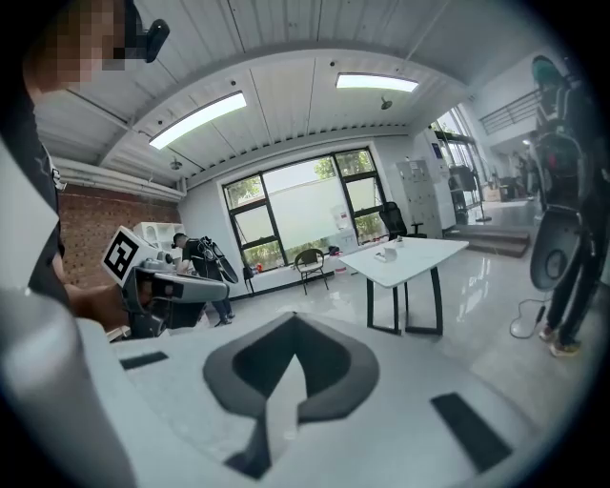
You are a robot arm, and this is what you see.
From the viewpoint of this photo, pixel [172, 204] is 2.50 meters away.
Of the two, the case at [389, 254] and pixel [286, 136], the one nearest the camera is the case at [389, 254].
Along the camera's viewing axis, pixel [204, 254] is 1.82 meters out.
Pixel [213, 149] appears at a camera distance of 2.02 meters.
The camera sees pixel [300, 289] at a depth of 2.69 meters.
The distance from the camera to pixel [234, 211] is 3.03 meters.
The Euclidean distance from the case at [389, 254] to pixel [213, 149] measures 2.93 meters.
